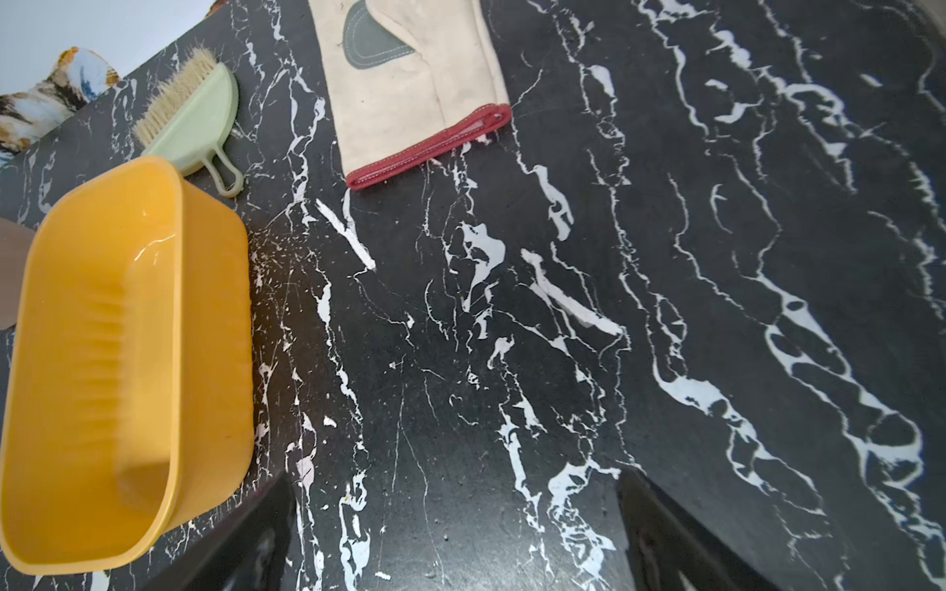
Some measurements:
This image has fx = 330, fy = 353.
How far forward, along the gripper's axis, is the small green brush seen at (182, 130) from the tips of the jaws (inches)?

11.6

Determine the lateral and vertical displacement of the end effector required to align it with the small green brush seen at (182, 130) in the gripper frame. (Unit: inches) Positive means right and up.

(-10.8, 3.2)

